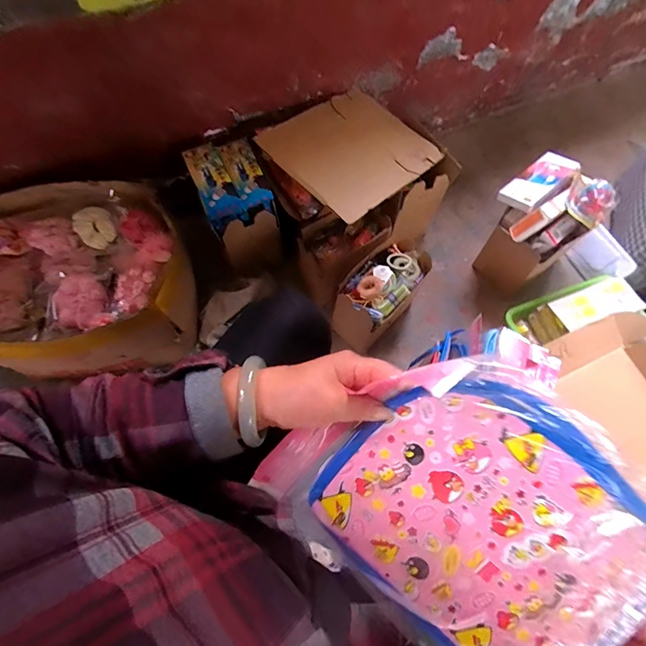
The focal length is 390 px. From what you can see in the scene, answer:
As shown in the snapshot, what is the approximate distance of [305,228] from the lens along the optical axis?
84.8 cm

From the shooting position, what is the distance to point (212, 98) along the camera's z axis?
32.26 inches

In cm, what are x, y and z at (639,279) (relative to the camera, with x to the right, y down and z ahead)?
(79.0, -10.8, 97.1)

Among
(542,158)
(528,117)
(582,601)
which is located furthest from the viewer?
(528,117)

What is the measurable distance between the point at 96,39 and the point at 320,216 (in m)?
0.48

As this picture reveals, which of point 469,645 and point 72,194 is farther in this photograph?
point 72,194

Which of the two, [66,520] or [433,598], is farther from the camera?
[433,598]

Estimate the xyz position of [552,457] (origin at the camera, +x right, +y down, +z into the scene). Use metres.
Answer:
(0.170, 0.100, 0.288)

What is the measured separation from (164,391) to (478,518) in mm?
268

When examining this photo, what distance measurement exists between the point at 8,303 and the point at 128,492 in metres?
0.65

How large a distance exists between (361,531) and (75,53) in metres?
0.84

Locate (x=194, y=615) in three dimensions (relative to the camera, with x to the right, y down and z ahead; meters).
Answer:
(-0.068, 0.154, 0.205)

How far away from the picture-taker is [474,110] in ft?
4.07

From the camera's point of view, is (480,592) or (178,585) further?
(480,592)

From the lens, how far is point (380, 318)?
78.3 centimetres

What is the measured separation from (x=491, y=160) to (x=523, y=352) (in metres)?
0.93

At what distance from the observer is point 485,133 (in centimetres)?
126.3

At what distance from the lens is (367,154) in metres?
0.85

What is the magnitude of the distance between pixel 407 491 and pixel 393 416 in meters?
0.06

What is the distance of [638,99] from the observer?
140.6cm

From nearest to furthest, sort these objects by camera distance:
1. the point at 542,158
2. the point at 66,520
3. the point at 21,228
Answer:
the point at 66,520 < the point at 21,228 < the point at 542,158

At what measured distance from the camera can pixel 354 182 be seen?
0.81 meters

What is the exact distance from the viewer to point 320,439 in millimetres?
343
